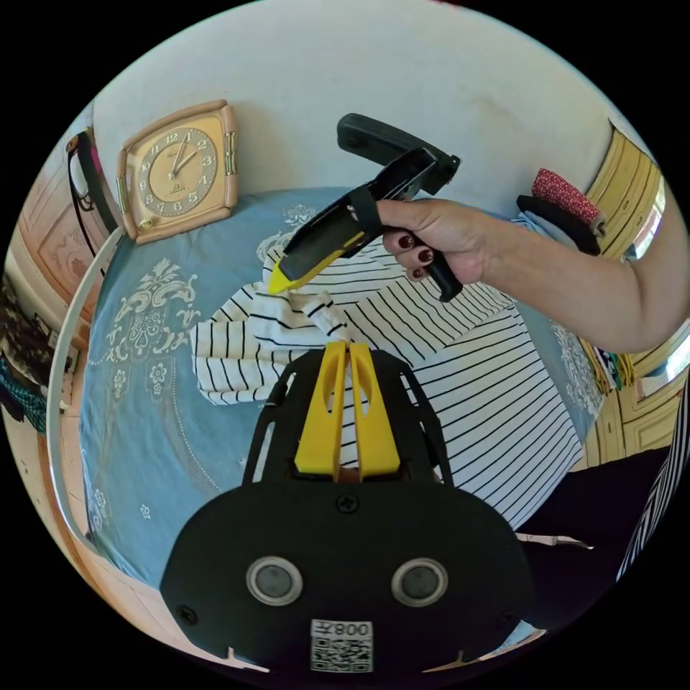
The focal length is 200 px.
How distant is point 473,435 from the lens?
0.918 feet

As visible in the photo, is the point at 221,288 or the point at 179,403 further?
the point at 221,288

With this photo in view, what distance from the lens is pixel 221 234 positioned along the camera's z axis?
41.5 centimetres

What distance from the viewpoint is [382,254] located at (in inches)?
16.80

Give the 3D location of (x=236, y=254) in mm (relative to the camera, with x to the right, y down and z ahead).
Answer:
(-255, -217, 388)

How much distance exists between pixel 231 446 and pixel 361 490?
0.274 metres

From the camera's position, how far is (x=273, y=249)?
0.408m

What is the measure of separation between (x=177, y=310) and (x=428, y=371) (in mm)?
495

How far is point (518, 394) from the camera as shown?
1.051ft

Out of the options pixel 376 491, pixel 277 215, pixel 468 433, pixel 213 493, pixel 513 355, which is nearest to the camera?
pixel 376 491

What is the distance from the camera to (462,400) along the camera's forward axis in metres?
0.305

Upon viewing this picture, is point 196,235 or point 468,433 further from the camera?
point 196,235

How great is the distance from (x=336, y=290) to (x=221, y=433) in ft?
0.998

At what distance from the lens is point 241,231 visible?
1.392ft

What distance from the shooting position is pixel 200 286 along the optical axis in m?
0.344

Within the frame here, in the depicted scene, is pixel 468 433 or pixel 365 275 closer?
pixel 468 433

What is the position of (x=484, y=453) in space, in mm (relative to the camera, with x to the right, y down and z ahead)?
(230, 173, 267)

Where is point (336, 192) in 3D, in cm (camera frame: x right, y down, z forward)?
(-4.0, -52.6, 55.5)

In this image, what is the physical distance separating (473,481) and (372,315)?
0.332m

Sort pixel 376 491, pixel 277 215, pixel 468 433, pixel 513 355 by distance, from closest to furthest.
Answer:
pixel 376 491
pixel 468 433
pixel 513 355
pixel 277 215

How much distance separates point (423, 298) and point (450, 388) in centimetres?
18.1

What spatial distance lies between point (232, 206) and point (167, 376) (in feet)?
1.576

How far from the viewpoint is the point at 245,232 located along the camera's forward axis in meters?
0.423
